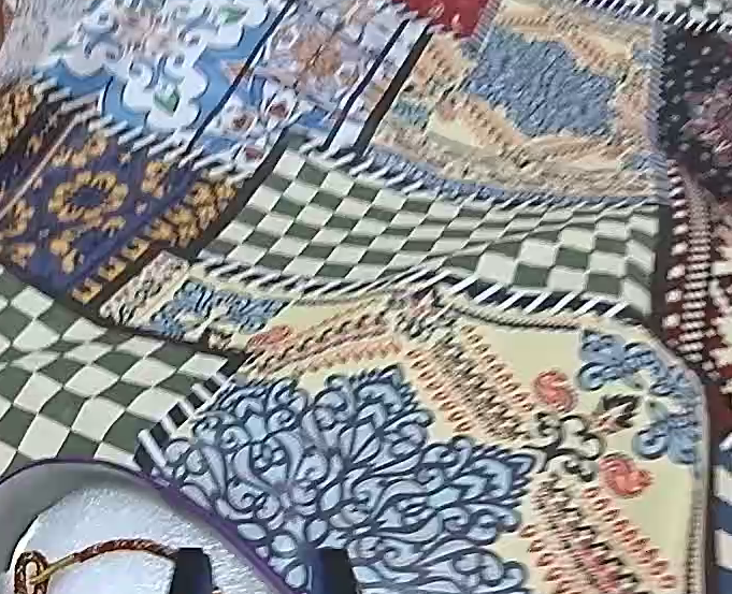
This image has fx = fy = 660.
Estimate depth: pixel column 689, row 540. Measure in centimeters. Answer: 16.4 cm.
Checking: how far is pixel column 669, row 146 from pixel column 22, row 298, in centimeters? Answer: 40.5 cm.
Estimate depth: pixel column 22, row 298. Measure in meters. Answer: 0.254 m.
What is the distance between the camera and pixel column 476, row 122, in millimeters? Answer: 408 mm.
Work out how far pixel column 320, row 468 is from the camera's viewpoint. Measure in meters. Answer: 0.191 m.
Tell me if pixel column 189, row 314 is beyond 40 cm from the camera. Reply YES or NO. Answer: NO.
